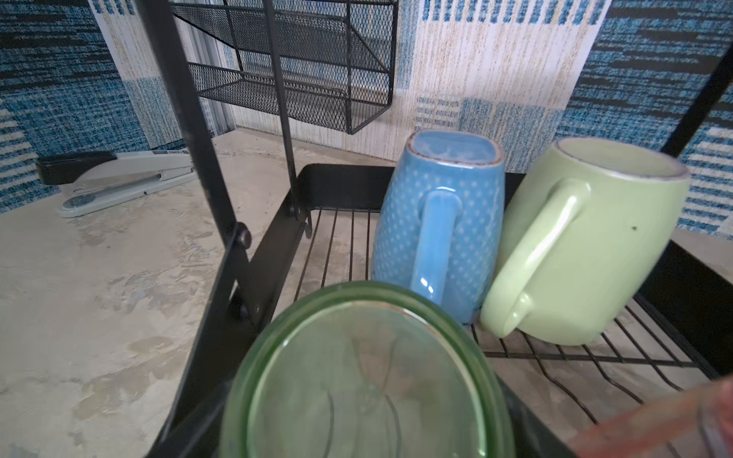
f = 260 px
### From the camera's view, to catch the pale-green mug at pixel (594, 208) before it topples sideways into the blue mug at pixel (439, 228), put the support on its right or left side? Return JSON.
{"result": "left"}

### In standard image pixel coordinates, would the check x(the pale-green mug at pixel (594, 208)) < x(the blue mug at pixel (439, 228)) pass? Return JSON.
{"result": "no"}

